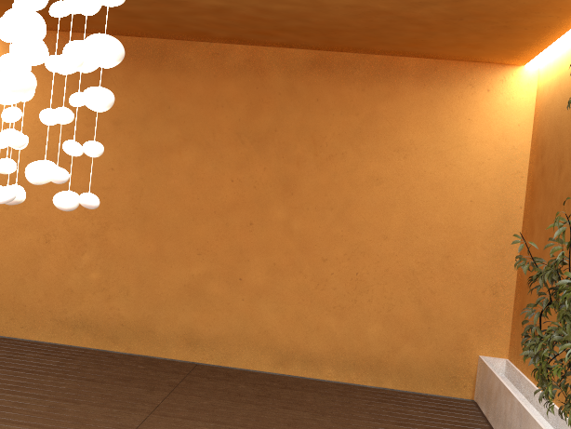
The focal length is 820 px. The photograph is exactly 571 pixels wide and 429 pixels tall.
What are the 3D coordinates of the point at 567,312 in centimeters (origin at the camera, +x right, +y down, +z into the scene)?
(124, 43, 377)

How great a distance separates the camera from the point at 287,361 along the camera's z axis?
767 cm

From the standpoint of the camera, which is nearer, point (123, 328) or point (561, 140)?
point (561, 140)

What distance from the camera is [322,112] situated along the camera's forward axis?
762 cm

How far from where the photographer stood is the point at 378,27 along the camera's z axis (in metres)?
6.42

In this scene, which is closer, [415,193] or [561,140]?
[561,140]

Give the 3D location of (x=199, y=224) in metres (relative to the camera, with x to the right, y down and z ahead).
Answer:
(-0.81, 0.10, 7.72)

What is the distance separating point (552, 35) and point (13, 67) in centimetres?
445

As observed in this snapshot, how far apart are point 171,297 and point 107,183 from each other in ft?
4.08

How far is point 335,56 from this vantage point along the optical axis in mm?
7604

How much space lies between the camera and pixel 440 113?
7543mm

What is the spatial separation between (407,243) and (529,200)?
1.10 meters

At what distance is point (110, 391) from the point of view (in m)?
6.24

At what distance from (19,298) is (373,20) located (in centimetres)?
428

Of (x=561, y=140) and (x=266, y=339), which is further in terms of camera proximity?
(x=266, y=339)

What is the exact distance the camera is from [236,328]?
7698 millimetres

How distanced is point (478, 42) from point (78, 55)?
177 inches

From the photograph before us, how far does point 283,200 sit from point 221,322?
128cm

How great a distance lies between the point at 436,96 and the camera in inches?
297

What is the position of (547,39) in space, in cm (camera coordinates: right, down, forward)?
(196, -131, 635)

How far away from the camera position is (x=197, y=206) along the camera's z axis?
304 inches
